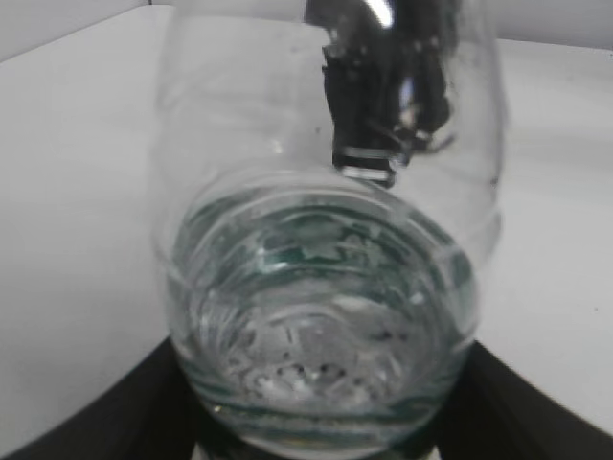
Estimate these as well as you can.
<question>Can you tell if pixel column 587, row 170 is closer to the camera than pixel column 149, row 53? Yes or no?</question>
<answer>Yes.</answer>
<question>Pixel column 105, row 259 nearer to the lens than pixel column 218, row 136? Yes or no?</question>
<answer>Yes.</answer>
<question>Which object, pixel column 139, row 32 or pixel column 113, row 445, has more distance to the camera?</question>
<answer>Pixel column 139, row 32.</answer>
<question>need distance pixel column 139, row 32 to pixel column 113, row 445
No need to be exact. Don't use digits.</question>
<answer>Fifty-three centimetres.</answer>
